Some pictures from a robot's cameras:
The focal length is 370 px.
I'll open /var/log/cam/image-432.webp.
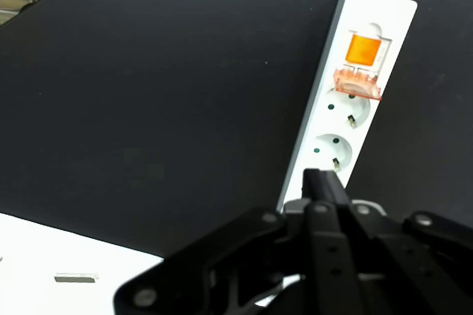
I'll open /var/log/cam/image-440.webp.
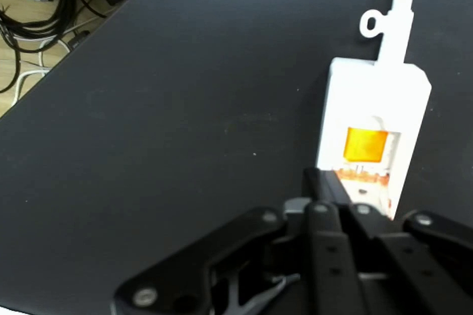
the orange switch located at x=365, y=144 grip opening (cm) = 2.1
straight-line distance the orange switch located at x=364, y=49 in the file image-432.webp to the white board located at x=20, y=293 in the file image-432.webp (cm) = 49.8
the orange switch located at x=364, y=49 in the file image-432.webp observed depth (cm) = 27.3
